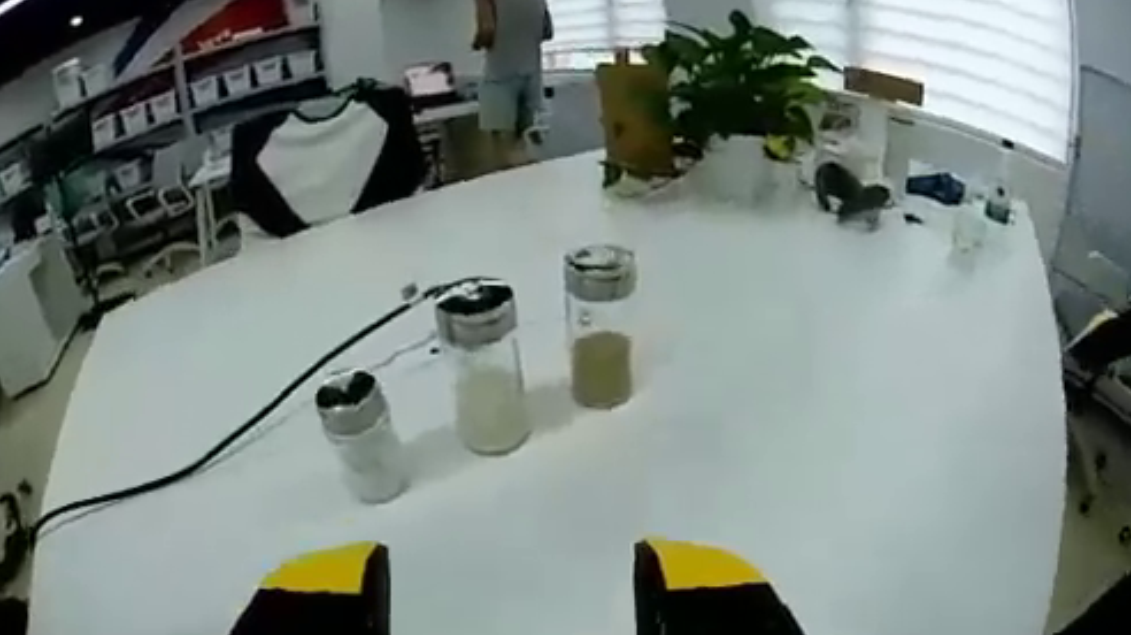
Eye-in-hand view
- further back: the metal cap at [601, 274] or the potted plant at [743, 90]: the potted plant
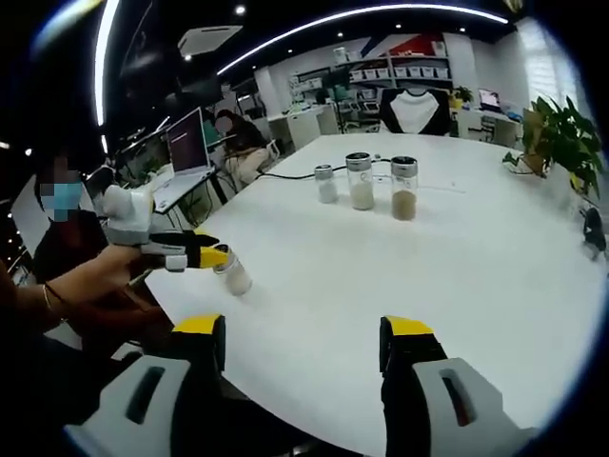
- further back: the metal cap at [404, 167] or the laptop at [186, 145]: the laptop
